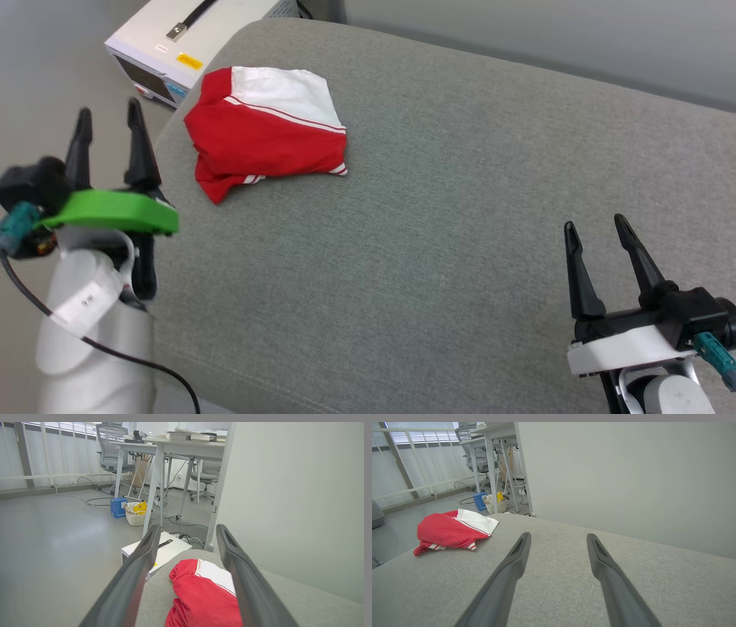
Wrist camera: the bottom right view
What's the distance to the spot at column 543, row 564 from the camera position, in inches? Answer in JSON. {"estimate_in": 11.0}
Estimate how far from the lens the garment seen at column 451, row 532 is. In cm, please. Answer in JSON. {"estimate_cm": 36.1}
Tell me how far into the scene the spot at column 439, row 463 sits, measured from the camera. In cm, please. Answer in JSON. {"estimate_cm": 249.2}
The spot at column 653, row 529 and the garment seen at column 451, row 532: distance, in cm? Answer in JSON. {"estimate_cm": 64.9}
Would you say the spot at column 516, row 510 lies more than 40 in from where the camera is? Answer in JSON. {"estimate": true}
